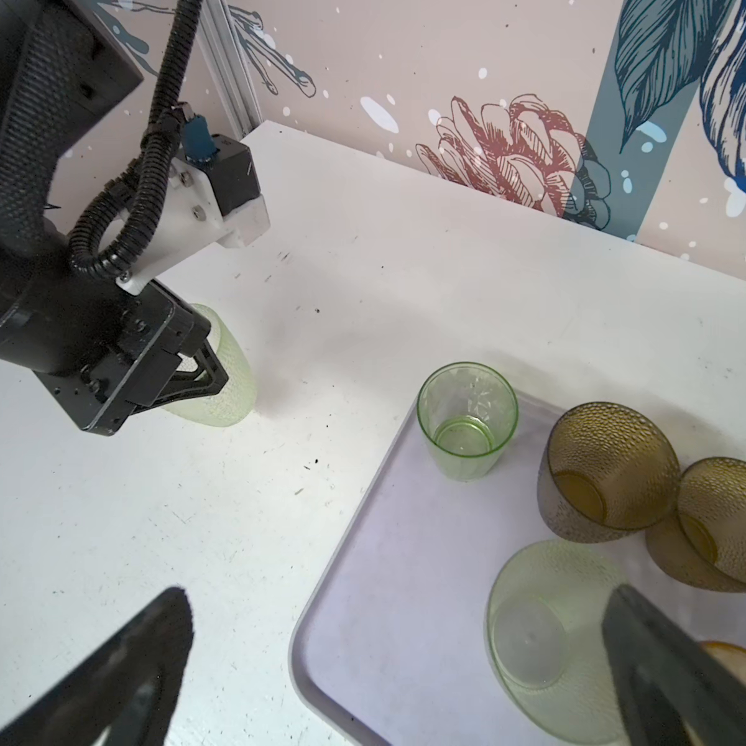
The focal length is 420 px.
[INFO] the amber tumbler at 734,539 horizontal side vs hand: right
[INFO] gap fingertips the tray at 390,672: 9.9 inches
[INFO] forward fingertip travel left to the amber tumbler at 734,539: 5.8 inches
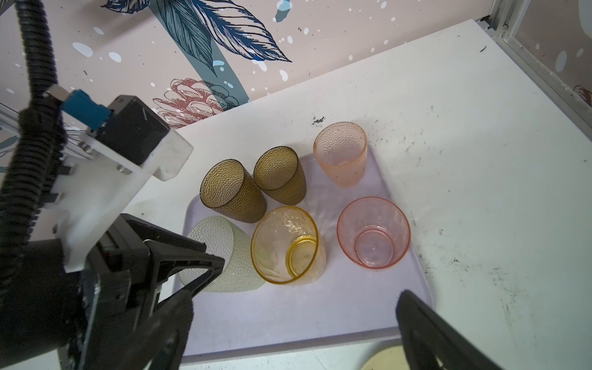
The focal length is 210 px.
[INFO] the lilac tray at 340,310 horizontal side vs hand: right
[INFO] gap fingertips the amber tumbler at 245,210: 9.3 inches
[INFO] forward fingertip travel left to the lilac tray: 4.1 inches
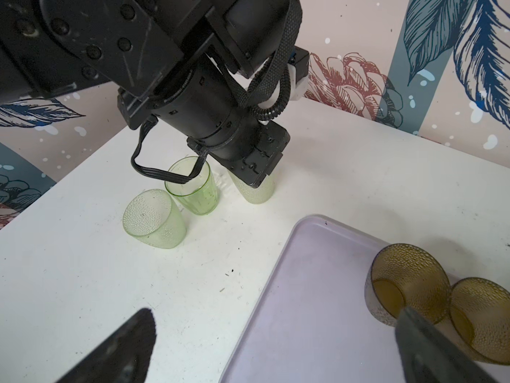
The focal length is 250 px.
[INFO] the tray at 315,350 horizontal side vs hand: right
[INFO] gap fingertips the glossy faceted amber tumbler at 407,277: 10.8 inches
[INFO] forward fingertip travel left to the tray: 4.9 inches
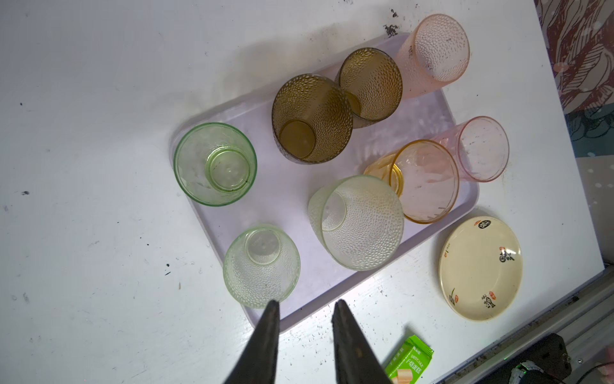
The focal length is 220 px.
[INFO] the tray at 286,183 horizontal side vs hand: left
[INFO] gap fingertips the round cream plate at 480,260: 15.1 inches
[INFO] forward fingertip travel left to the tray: 7.9 inches
